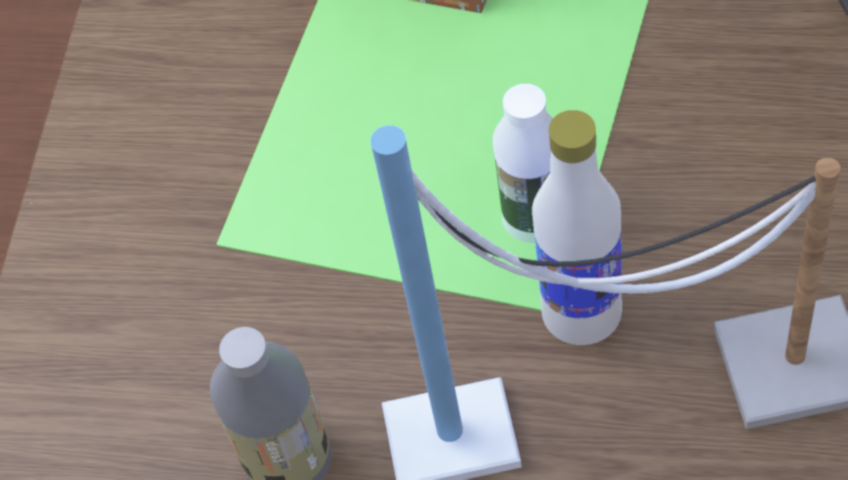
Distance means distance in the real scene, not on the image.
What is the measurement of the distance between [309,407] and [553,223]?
0.207 m

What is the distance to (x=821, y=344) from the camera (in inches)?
46.81

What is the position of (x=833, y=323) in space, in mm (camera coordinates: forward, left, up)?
(1197, -297, -61)

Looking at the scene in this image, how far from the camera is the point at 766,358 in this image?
118.8 cm

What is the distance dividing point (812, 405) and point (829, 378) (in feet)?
0.082

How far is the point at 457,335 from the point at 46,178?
37.8cm

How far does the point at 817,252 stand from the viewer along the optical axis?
1.054 metres

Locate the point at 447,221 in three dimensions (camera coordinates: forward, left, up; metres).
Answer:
(0.960, -0.014, 0.011)

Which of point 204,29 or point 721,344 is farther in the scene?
point 204,29

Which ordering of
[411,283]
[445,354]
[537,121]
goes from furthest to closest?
1. [537,121]
2. [445,354]
3. [411,283]

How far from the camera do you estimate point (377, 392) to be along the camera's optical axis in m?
1.223

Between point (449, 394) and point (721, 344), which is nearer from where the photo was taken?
point (449, 394)

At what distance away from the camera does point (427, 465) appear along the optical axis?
1171 millimetres

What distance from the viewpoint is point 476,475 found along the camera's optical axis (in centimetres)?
117.4

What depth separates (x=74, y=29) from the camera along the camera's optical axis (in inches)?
56.97

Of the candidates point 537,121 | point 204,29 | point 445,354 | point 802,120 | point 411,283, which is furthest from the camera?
point 204,29

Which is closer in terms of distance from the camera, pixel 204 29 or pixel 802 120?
pixel 802 120

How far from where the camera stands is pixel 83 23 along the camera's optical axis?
145.0cm

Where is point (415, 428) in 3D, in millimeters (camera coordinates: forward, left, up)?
(1188, 6, -136)

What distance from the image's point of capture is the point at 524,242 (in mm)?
1277

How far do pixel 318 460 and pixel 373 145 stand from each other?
354 millimetres

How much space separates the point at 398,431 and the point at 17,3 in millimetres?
1436

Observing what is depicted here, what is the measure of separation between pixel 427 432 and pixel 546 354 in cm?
11.1
